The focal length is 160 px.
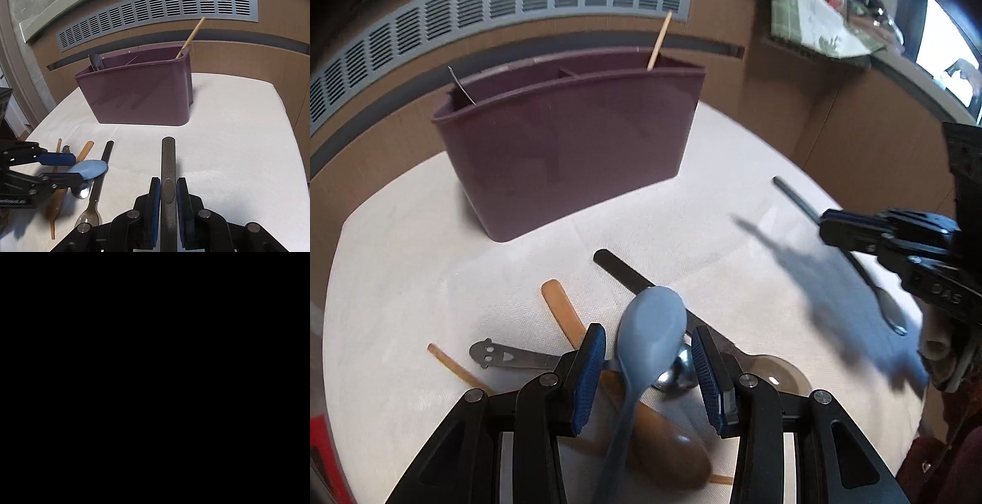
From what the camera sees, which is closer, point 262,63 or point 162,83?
point 162,83

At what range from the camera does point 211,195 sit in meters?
0.152

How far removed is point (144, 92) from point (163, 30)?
0.705ft

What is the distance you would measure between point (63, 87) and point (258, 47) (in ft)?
2.224

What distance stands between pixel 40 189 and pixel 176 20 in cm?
38.8

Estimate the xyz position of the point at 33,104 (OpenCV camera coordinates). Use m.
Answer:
(-0.525, -0.106, 0.552)

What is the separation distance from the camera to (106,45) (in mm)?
415

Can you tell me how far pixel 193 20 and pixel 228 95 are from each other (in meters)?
0.185

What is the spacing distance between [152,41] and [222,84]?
0.663 ft

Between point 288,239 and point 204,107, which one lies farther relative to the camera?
point 204,107

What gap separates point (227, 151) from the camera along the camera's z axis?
0.190m

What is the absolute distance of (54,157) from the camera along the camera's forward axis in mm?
192

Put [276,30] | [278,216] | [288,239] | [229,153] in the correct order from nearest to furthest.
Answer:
[288,239] → [278,216] → [229,153] → [276,30]

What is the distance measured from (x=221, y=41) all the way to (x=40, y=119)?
2.420ft

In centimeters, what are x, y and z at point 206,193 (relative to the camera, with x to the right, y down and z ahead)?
(5.4, 7.0, 15.5)

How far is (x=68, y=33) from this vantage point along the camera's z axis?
411 millimetres

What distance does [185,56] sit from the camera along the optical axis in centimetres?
18.7

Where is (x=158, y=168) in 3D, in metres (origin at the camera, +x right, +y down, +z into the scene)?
(0.004, 0.052, 0.195)

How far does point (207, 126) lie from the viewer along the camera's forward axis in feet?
0.768

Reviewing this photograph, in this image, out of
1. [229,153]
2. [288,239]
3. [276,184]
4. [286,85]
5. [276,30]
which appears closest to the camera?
[288,239]

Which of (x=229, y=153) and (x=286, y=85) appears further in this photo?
(x=286, y=85)

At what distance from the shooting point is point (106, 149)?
0.240 metres

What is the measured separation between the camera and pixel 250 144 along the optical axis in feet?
0.618
